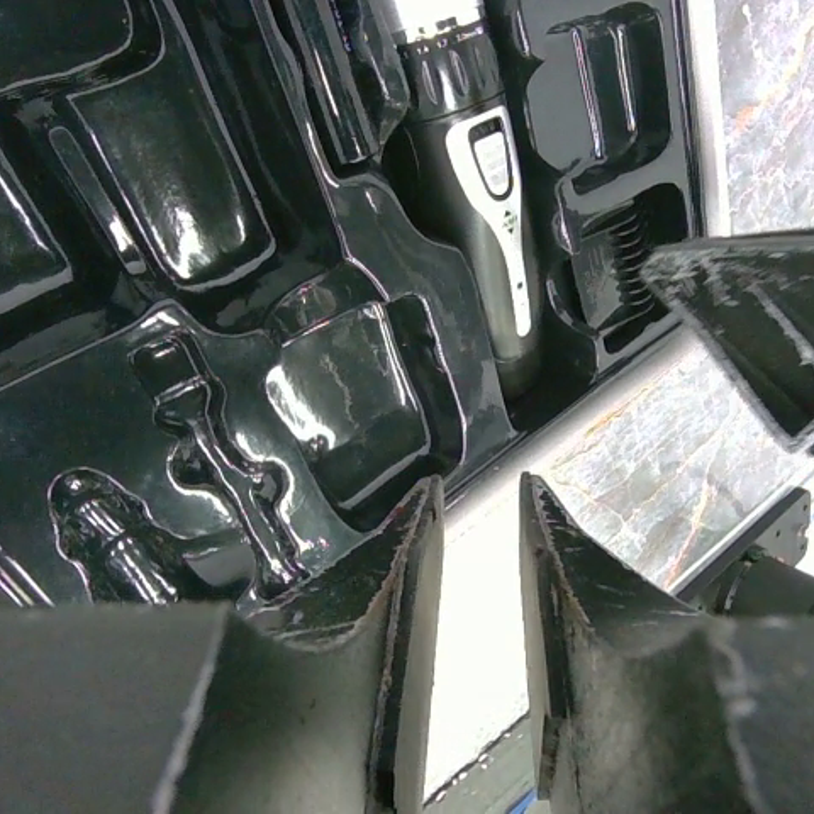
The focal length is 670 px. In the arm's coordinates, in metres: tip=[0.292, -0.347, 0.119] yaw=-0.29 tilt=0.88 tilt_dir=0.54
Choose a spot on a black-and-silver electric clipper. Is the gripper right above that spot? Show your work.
Black-and-silver electric clipper: at (465, 195)
Going straight down, the gripper lands at: (351, 429)
Gap right in the picture ≈ 0.040 m
Gap up in the picture ≈ 0.066 m
Picture right, in the arm's axes = (cos(yaw), sin(yaw)) = (cos(-0.29), sin(-0.29)) = (0.958, -0.286)
Picture up, in the arm's axes = (-sin(yaw), cos(yaw)) = (0.286, 0.958)
Move = gap right × picture right + gap up × picture up = 0.040 × (0.958, -0.286) + 0.066 × (0.286, 0.958) = (0.057, 0.052) m
Goal = tip + move = (0.292, -0.347) + (0.057, 0.052) = (0.349, -0.295) m
Length of the move = √(0.057² + 0.052²) = 0.077 m
Lined up (within 0.02 m)? 0.077 ≥ 0.02, so no
